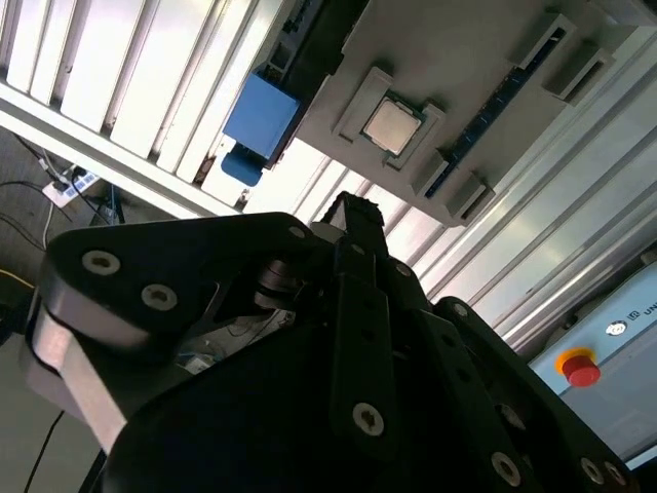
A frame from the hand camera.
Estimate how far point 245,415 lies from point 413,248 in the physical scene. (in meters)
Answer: 0.32
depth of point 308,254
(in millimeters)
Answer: 109
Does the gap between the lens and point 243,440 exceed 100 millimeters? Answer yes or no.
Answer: no
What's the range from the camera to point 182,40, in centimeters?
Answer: 29
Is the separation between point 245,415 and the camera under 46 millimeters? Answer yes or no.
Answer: no
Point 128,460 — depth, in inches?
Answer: 2
